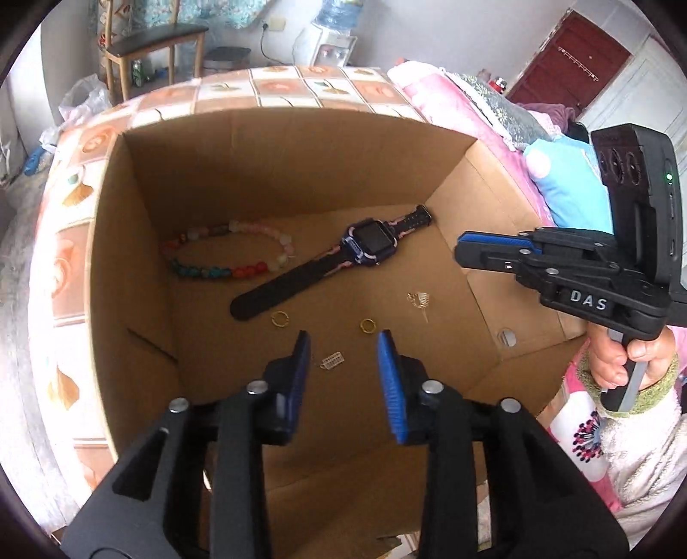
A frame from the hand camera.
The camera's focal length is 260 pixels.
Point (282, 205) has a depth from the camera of 21.5 cm.
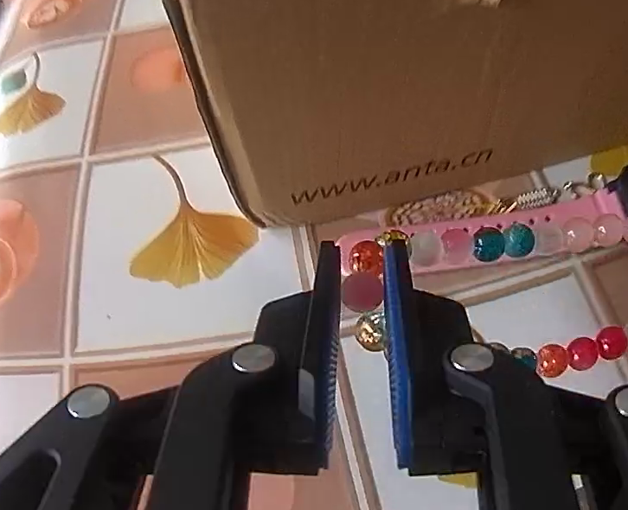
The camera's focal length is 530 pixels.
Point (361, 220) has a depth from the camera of 20.4 cm.
